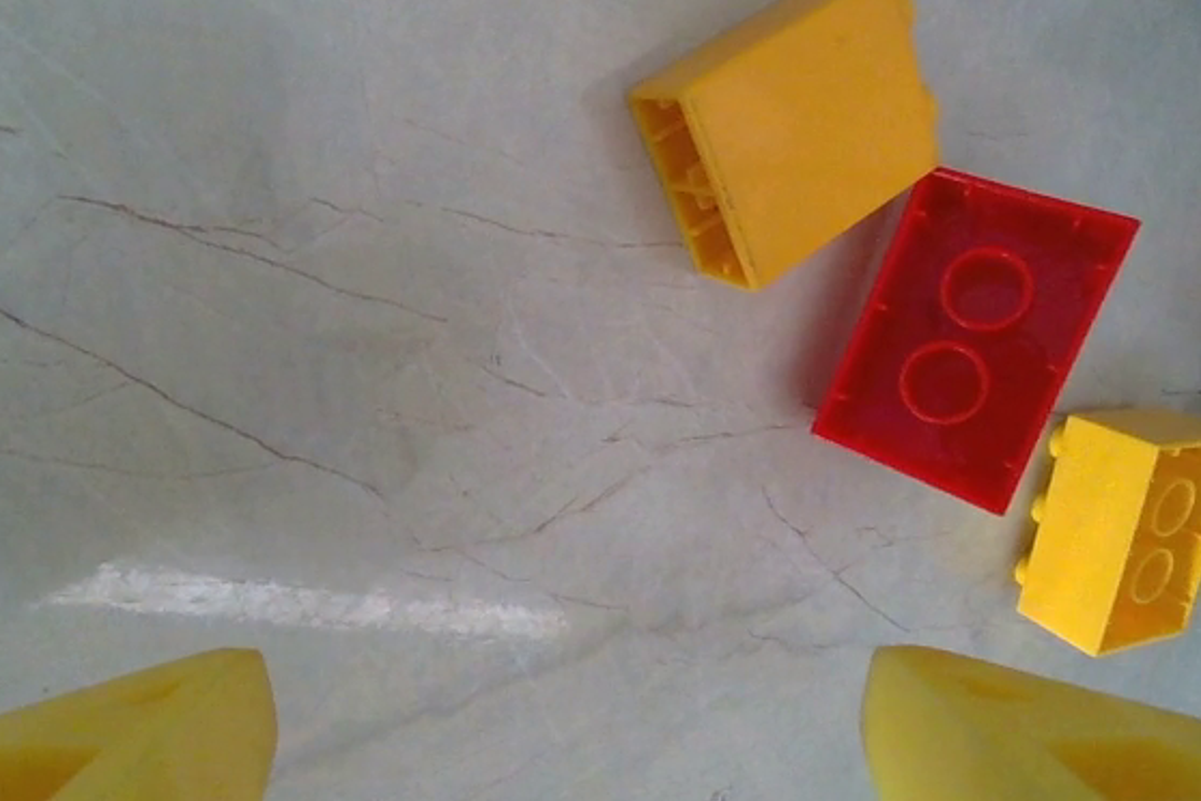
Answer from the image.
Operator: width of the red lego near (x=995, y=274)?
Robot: The red lego near (x=995, y=274) is approximately 3 centimeters in width.
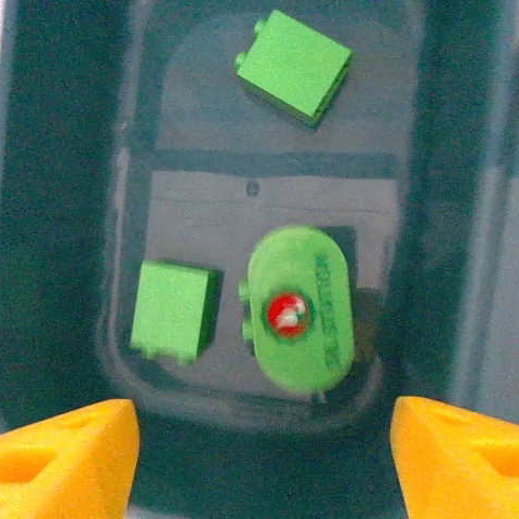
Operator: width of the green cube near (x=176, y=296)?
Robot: The green cube near (x=176, y=296) is approximately 3 centimeters in width.
